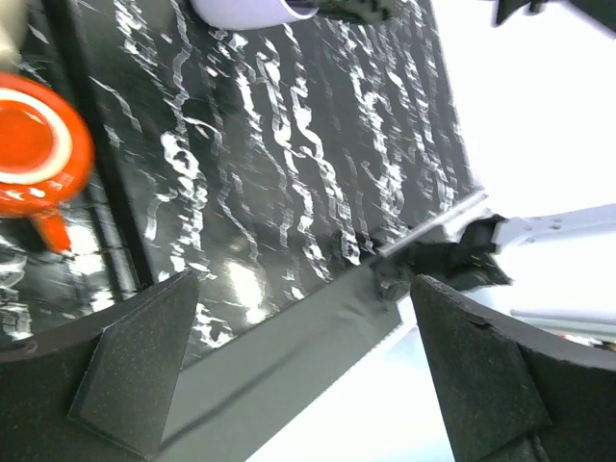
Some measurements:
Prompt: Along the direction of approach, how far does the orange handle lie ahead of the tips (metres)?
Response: 0.067

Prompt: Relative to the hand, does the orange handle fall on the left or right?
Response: left

